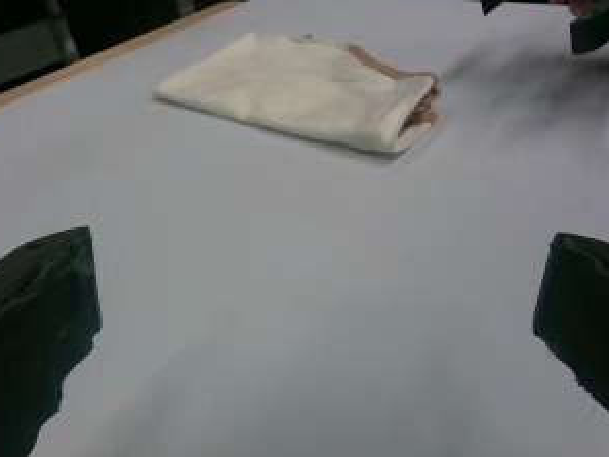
**Give me the depth of the cloth seen at (300, 85). Give it in inches. No need to be exact. Write numbers in words.**
Fourteen inches.

**distance camera the point at (445, 37)
Give it in inches. No need to be exact. Write numbers in words.**
Eighteen inches.

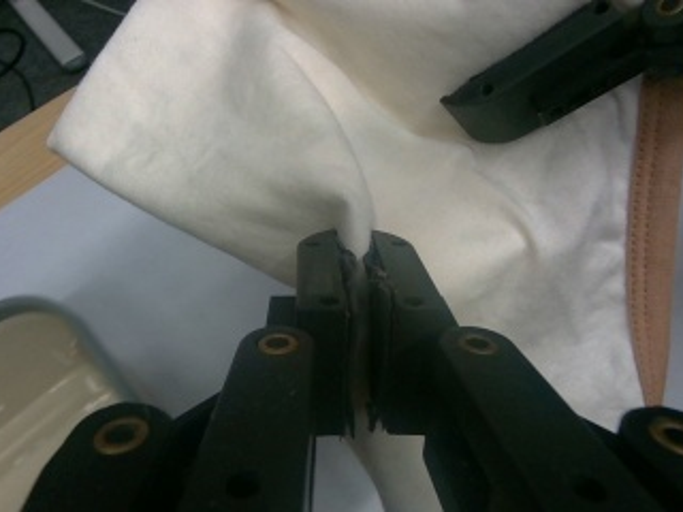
**Give me the depth of the white garment seen at (302, 161). Give it in inches. No need to be exact. Write numbers in words.**
Four inches.

**distance camera the point at (675, 45)
Give it in inches. No need to be exact. Write numbers in words.**
Four inches.

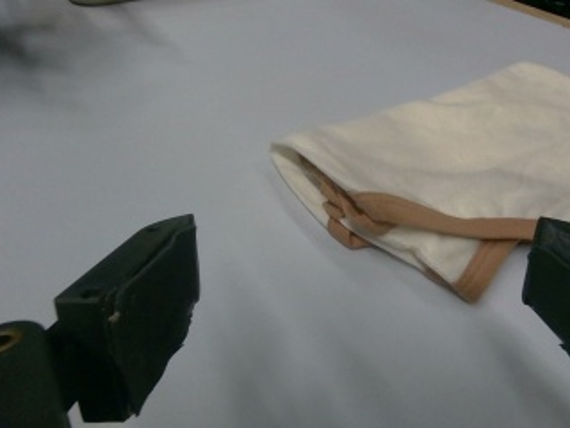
**Give me the depth of the point at (175, 359). Give it in inches. No need to be exact. Write numbers in words.**
Six inches.

**distance camera the point at (567, 245)
Give it in inches. No need to be exact. Write numbers in words.**
Three inches.

